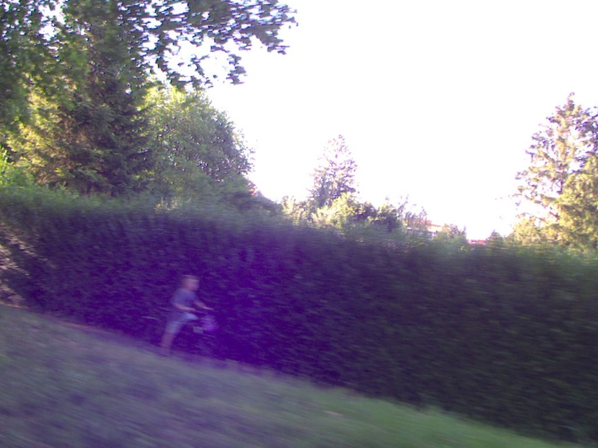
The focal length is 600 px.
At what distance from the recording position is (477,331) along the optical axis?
948 centimetres

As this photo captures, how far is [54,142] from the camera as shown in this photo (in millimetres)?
35838

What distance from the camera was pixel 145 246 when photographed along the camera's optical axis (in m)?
12.6

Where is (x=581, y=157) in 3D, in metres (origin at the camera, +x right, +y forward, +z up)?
(25.61, 57.15, 5.82)

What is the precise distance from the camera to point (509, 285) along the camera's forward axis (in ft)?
31.9

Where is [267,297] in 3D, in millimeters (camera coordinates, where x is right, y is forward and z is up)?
(-594, 11098, -1317)

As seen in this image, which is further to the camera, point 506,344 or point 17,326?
point 506,344

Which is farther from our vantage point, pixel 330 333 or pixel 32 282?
pixel 32 282

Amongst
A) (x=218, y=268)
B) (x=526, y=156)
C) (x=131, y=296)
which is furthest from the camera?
(x=526, y=156)

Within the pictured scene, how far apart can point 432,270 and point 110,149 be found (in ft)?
108

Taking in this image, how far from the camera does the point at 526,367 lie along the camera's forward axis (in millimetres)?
9048

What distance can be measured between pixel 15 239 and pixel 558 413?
41.1ft

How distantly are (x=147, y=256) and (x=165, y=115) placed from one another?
186 ft

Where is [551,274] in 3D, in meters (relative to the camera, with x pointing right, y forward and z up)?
(3.86, 9.53, -0.75)

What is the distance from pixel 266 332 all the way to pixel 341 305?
1582 mm

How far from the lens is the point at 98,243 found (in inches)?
526

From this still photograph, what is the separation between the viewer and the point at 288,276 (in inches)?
433

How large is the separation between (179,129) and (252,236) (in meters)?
55.7

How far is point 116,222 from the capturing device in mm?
13726

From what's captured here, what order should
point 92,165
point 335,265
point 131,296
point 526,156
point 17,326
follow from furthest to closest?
1. point 526,156
2. point 92,165
3. point 131,296
4. point 335,265
5. point 17,326

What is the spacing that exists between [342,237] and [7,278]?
8404mm

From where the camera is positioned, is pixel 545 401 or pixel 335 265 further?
pixel 335 265

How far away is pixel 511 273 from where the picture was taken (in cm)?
983
